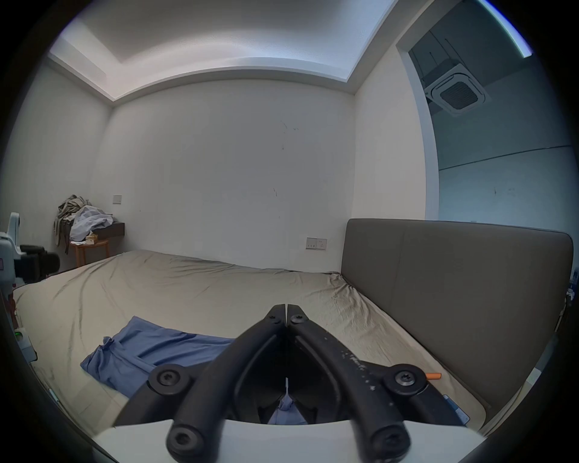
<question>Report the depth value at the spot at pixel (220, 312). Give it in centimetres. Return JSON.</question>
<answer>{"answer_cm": 65.9}</answer>
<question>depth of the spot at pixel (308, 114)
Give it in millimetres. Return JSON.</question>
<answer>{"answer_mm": 1337}</answer>
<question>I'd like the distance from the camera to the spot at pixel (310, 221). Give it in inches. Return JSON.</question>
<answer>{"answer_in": 55.4}</answer>
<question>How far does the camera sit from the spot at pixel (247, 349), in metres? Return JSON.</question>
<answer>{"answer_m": 0.061}</answer>
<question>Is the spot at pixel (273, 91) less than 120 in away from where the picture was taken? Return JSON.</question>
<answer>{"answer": true}</answer>
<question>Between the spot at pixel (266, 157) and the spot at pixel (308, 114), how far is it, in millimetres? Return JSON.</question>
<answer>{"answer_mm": 595}</answer>
